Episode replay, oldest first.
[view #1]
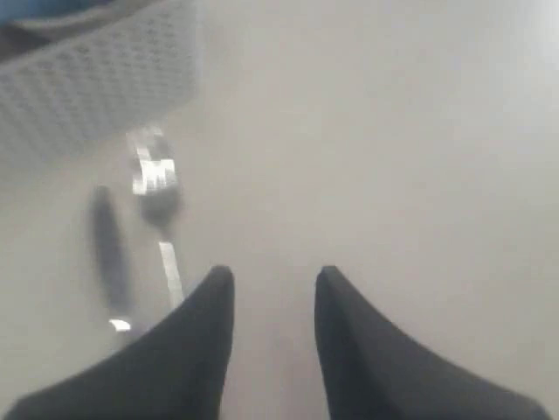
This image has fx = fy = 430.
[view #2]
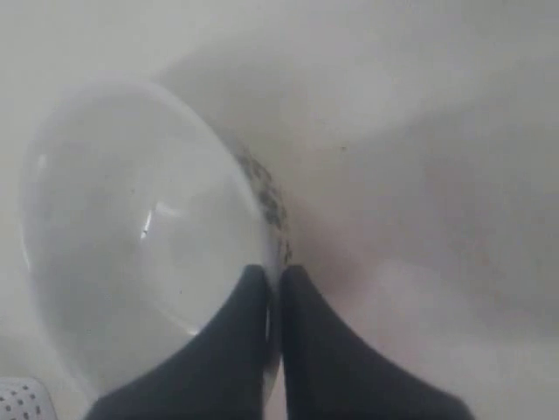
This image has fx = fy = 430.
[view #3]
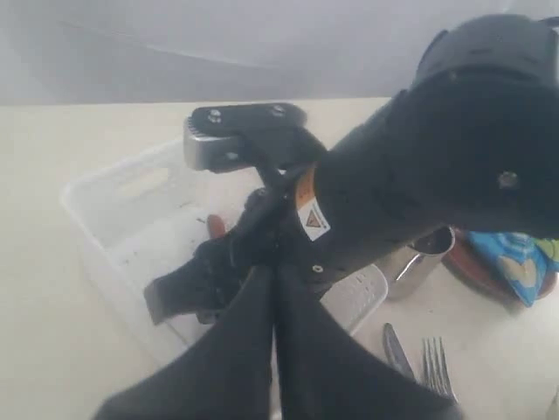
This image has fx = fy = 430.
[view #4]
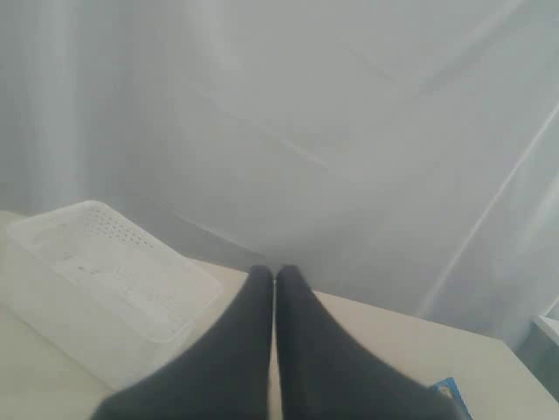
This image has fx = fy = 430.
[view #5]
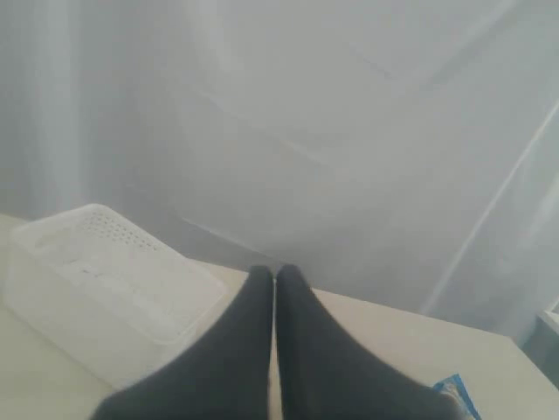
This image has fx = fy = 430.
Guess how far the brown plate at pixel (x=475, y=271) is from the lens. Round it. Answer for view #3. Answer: 49 centimetres
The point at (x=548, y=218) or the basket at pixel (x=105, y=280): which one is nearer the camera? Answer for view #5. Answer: The basket at pixel (x=105, y=280)
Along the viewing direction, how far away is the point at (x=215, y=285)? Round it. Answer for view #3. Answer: 24 centimetres
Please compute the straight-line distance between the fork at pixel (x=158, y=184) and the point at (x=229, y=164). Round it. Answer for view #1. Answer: 5 centimetres
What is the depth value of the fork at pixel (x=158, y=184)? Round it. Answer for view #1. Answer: 30 centimetres
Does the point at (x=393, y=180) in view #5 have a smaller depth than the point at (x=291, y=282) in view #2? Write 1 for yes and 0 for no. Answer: 0
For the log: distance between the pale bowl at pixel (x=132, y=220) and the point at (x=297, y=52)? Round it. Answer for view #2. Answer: 10 centimetres
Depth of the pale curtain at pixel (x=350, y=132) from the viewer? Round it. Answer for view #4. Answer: 102 centimetres
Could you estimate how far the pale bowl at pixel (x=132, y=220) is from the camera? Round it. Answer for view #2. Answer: 19 centimetres
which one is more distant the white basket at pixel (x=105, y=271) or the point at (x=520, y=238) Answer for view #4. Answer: The point at (x=520, y=238)
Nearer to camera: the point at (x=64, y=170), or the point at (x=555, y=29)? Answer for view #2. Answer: The point at (x=555, y=29)
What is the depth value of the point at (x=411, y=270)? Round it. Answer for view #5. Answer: 124 centimetres
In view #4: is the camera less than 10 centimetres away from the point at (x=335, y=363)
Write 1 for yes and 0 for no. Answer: 1
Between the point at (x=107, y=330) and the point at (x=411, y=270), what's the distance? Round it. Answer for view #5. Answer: 98 centimetres
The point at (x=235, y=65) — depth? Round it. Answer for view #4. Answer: 90 centimetres
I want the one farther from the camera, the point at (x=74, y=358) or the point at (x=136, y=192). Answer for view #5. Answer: The point at (x=136, y=192)
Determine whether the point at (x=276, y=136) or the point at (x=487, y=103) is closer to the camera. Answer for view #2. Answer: The point at (x=487, y=103)
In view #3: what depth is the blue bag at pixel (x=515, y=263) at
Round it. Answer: 46 centimetres
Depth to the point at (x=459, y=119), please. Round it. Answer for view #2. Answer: 14 centimetres
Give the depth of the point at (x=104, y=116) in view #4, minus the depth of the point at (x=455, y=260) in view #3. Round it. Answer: 38 centimetres
